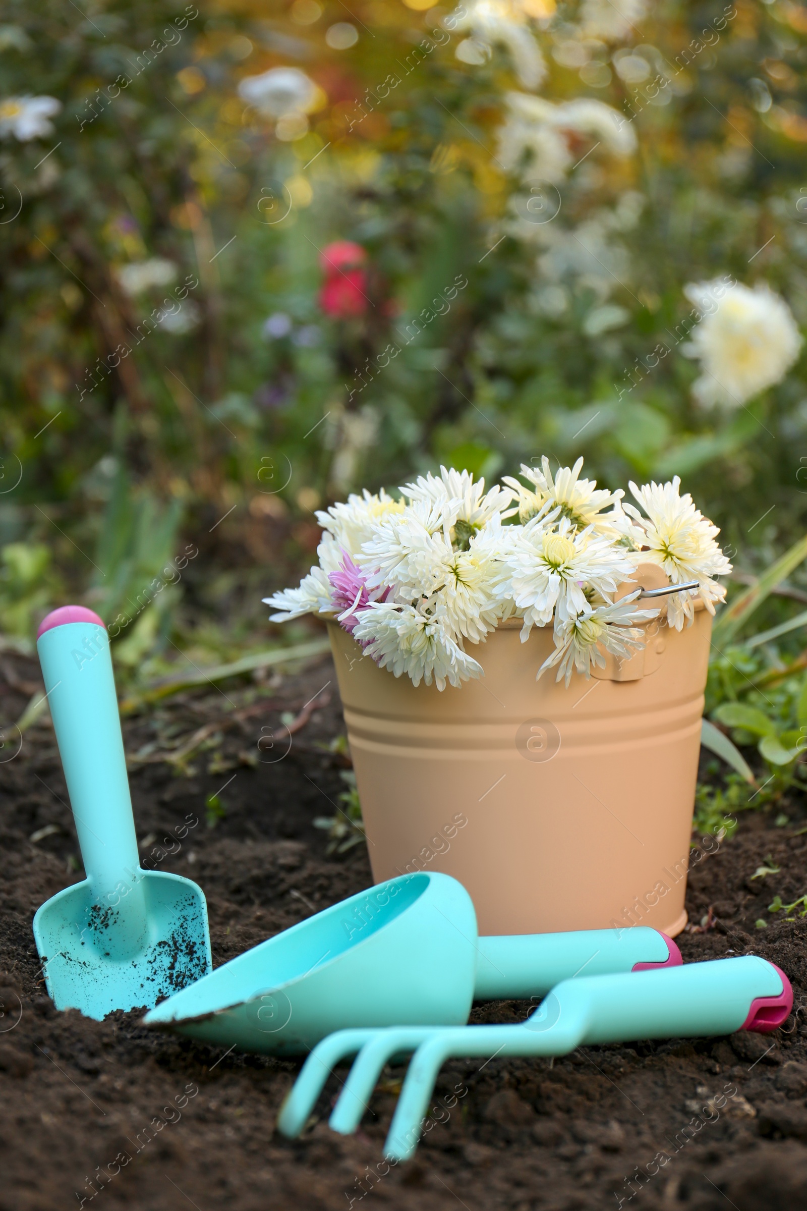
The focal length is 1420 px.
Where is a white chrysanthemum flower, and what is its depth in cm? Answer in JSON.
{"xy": [680, 546], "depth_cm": 66.4}
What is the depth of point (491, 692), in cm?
66.0
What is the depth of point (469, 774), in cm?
67.0
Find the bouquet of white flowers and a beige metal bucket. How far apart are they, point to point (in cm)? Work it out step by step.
Bouquet of white flowers: pixel (504, 567), depth ~ 64.3 cm
Beige metal bucket: pixel (535, 778), depth ~ 66.8 cm
Offset across the image ~ 10.0 cm
Depth offset = 66.8 - 64.3 = 2.5 cm
Total distance = sqrt(offset across the image**2 + depth offset**2) = sqrt(10.0**2 + 2.5**2) = 10.3 cm
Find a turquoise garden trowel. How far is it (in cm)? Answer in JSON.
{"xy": [387, 969], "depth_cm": 58.4}
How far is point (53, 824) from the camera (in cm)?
88.5
